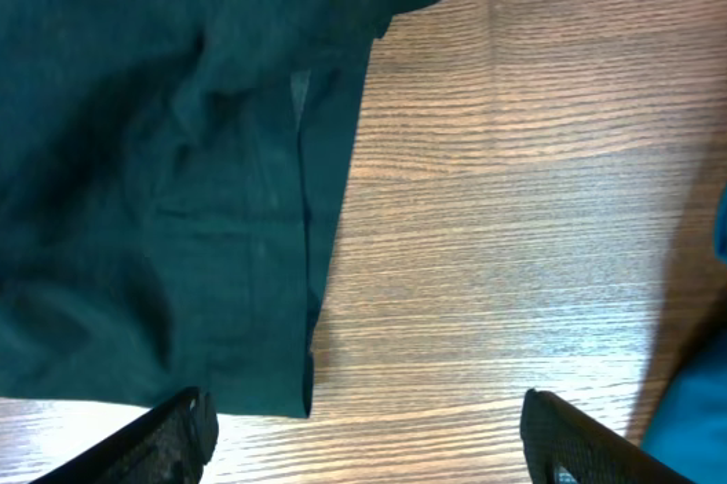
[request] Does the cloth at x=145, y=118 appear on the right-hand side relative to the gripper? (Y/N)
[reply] N.
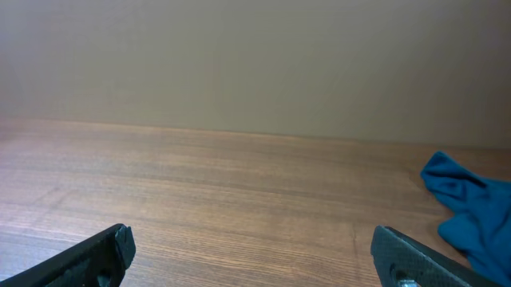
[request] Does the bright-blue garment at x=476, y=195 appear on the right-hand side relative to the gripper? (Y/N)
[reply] Y.
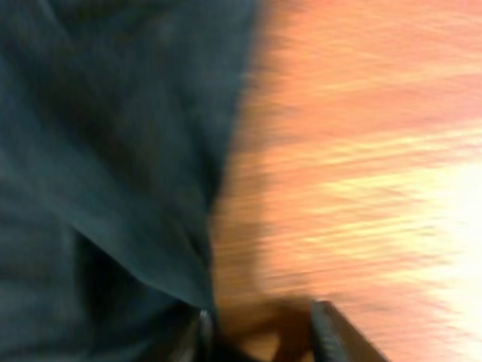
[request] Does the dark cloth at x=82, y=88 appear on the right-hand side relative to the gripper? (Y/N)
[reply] N.
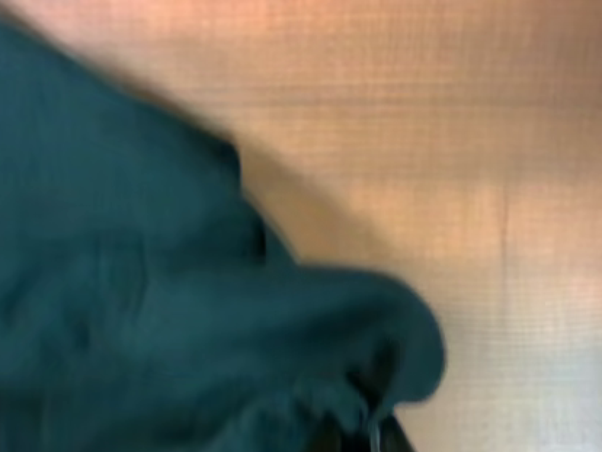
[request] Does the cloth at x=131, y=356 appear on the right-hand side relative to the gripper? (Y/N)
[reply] N.
